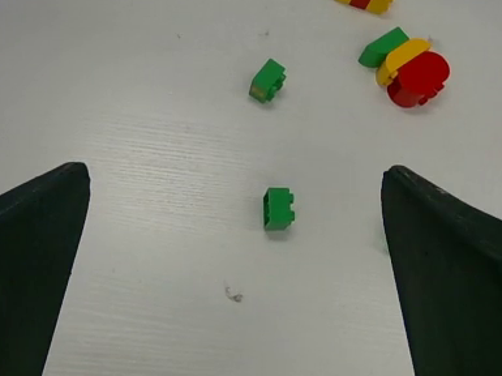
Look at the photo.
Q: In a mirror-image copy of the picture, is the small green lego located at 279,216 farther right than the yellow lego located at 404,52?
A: Yes.
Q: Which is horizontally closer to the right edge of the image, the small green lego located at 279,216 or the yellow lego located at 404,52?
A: The yellow lego.
